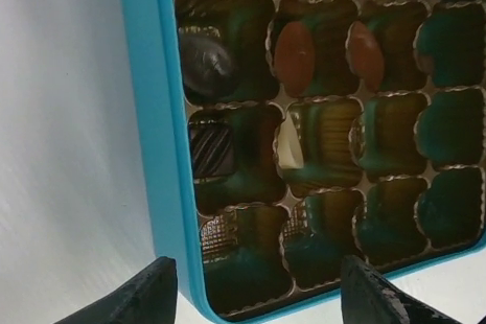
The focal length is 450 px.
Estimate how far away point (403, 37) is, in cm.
22.3
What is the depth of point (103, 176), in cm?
20.5
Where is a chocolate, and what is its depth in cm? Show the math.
Position in the image: (294, 45)
Edges: (294, 22), (294, 96)
Size in the image = 96 - 22 = 74 px
Physical size ≈ 3.3 cm
Depth = focal length * physical size / size in the image = 450 * 3.3 / 74 = 20.1 cm
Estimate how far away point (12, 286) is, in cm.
19.4
